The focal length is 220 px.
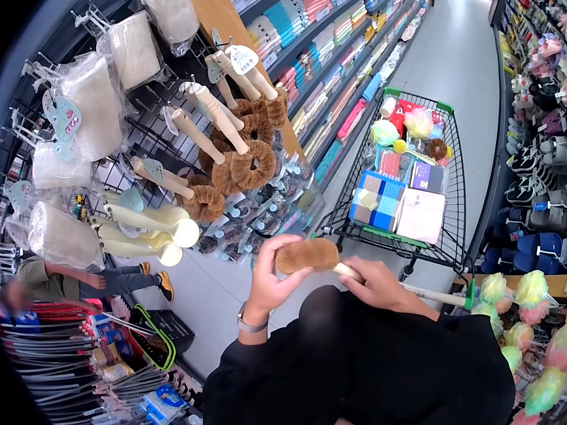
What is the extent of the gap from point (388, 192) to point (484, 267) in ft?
3.50

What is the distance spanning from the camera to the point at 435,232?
719 mm

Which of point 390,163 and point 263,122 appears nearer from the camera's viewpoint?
point 263,122

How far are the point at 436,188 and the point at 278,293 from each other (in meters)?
0.78

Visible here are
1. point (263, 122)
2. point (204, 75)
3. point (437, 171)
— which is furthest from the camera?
point (437, 171)

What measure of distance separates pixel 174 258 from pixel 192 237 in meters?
0.07

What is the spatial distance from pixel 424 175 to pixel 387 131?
24.0 cm

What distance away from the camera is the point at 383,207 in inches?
29.53

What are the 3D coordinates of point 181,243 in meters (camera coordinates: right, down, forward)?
(-0.205, 0.061, 0.399)

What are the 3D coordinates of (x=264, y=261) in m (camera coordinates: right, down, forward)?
(-0.027, 0.066, 0.290)

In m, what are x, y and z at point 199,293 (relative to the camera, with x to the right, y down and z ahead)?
(-0.897, 0.843, 2.063)

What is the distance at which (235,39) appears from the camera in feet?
1.09

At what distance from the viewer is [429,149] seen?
2.533ft

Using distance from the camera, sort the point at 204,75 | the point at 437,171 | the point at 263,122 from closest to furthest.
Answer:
the point at 204,75 → the point at 263,122 → the point at 437,171

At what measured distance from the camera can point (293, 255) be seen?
10.84 inches

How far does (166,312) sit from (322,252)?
92.25 inches

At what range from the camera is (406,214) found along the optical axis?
0.77m

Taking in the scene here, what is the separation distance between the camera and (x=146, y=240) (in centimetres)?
41.6

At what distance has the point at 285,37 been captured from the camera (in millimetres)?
556

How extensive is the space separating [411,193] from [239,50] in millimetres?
797

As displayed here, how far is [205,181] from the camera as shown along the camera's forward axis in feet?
1.45

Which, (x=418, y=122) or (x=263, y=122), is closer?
(x=263, y=122)
